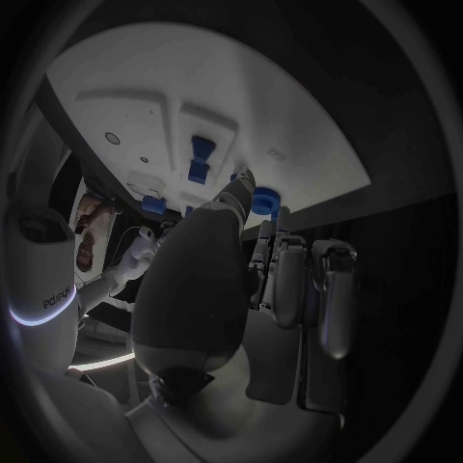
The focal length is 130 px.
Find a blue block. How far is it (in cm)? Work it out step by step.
Pixel: (198, 173)
Edge pixels: (189, 170), (207, 174)
Size in the image = √((207 - 189)² + (174 - 170)²) = 18 px
True size ≈ 2.2 cm
Distance from the camera = focal length × true size / size in the image = 130 × 2.2 / 18 = 15.9 cm
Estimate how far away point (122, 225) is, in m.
1.316
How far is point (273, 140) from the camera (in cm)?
11.3
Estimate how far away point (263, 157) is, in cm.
13.8
